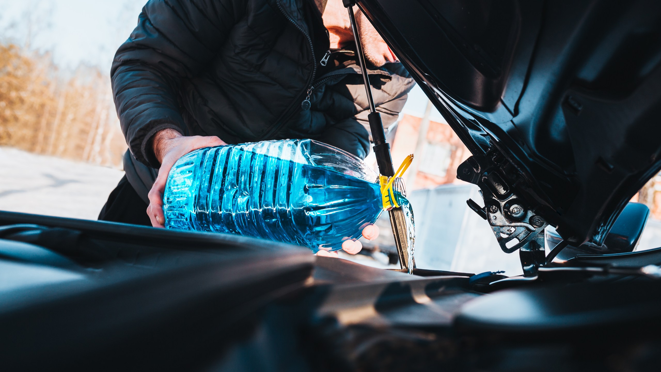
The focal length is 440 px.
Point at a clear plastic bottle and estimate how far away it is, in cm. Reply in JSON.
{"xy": [274, 193], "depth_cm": 58.9}
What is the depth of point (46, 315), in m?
0.207
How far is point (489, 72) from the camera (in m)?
0.424
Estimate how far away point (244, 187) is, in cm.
61.0
